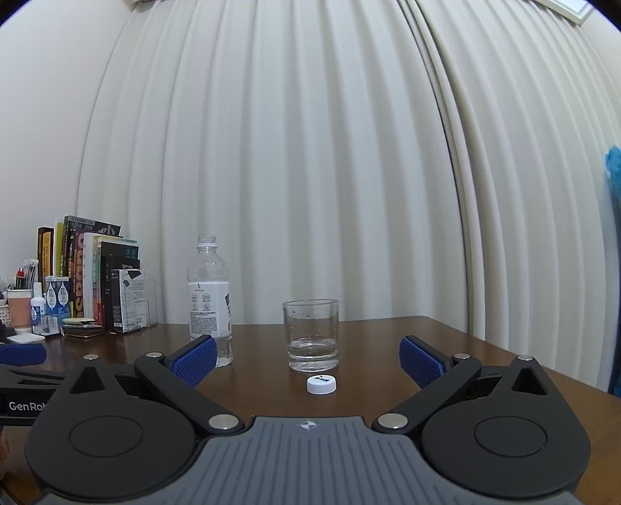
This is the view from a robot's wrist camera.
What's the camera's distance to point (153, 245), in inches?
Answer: 31.0 inches.
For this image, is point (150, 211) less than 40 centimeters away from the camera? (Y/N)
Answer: N.
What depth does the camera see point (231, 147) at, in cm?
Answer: 79.2 centimeters.
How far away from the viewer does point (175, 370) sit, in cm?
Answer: 8.4 centimeters.
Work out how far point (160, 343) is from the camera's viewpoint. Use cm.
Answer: 49.4 centimeters.
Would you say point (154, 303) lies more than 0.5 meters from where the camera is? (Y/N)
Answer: Y.
